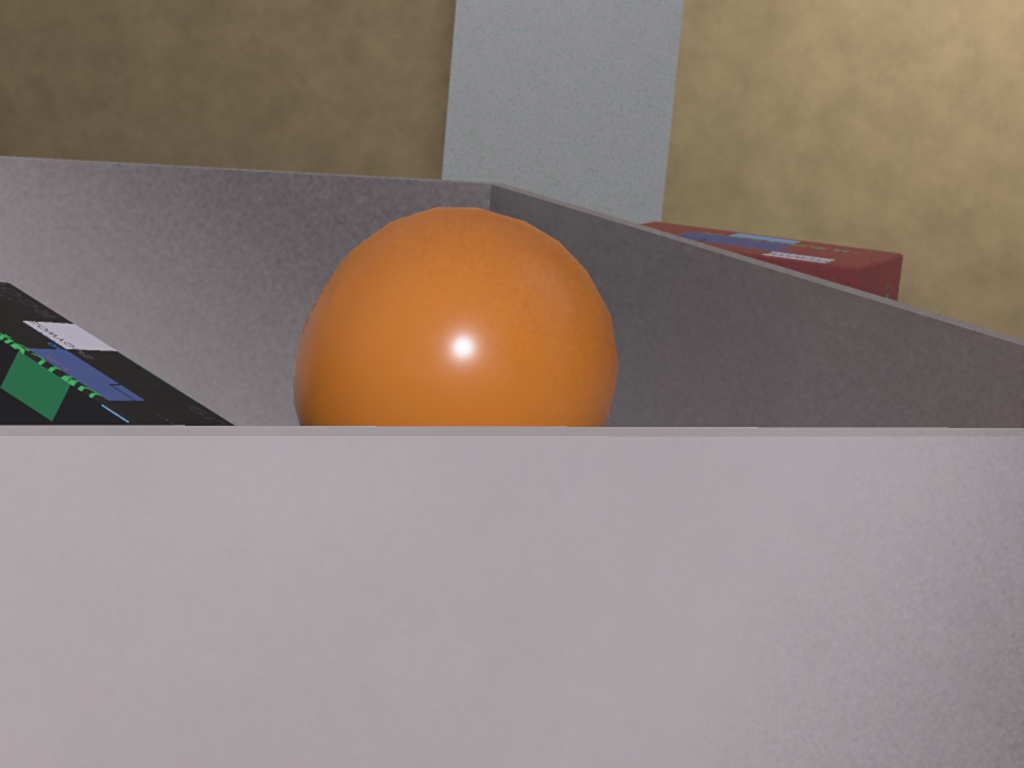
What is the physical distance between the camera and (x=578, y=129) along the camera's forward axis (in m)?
2.355

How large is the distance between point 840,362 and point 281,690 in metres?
0.232

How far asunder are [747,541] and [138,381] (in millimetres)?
220

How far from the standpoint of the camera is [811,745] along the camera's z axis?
30.6cm

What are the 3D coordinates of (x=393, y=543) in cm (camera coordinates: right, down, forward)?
(-1.6, 2.2, 27.2)

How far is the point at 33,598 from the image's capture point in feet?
0.835

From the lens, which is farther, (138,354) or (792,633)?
(138,354)

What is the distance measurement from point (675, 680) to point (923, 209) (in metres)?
3.124

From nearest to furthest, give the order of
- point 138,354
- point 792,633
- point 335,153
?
1. point 792,633
2. point 138,354
3. point 335,153

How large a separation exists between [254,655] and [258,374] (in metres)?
0.390

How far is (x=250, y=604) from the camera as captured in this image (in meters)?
0.266

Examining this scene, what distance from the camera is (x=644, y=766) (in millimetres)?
295

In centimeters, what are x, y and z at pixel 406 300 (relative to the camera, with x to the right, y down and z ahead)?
(-2.3, -1.8, 44.0)

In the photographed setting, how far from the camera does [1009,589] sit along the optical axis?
1.031 feet

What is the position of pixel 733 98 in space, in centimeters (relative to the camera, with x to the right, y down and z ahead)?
(37.3, -48.1, 336.1)

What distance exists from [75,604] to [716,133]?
3.177 meters

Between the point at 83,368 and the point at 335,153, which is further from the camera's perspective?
the point at 335,153

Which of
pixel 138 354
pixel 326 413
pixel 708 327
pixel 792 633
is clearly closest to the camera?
pixel 792 633

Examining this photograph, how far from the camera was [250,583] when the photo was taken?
265 millimetres

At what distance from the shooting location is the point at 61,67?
11.774 ft

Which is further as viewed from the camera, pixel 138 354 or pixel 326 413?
pixel 138 354

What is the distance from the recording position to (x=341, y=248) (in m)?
0.655

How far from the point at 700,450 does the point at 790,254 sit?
364 mm
